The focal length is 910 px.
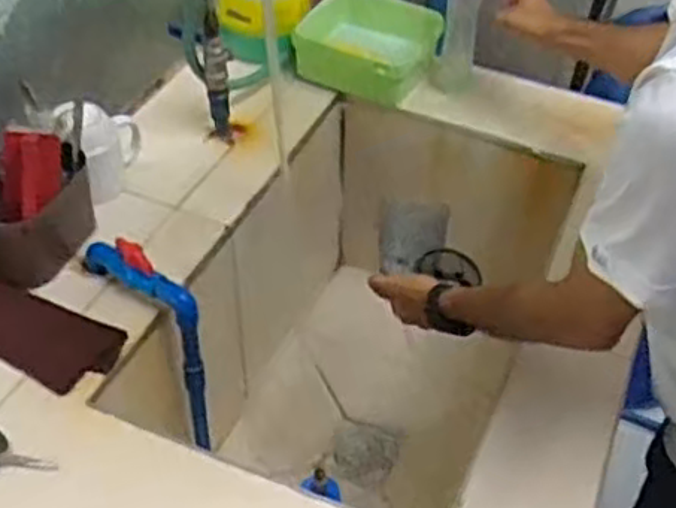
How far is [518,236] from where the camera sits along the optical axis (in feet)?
4.517

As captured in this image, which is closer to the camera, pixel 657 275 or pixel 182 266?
pixel 657 275

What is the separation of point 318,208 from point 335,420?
37.1cm

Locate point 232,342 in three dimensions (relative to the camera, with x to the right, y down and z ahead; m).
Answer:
(-0.155, 0.130, 1.341)

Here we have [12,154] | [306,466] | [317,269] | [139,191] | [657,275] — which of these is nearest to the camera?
[657,275]

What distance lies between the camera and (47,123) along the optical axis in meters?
1.098

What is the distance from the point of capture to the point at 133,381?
1118 mm

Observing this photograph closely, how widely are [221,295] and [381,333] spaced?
368 mm

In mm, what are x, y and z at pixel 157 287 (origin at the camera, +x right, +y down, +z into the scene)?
(-205, 38, 1047)

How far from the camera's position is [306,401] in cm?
143.0

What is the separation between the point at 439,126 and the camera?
1.405m

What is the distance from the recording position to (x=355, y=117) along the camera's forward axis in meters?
1.469

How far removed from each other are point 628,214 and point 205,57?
0.740 meters

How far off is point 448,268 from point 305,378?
0.429 metres

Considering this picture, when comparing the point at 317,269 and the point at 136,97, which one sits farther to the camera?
the point at 317,269

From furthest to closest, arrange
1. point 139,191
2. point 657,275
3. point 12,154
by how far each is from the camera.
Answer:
point 139,191, point 12,154, point 657,275

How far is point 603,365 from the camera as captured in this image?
3.278ft

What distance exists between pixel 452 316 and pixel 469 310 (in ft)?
0.115

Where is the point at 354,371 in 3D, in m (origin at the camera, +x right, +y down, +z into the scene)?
(0.029, 0.203, 1.572)

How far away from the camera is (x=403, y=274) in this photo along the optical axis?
113.4 centimetres

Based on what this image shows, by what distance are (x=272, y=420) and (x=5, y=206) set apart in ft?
1.864

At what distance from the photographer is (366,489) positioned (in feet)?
4.438

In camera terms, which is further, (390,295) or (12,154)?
(390,295)
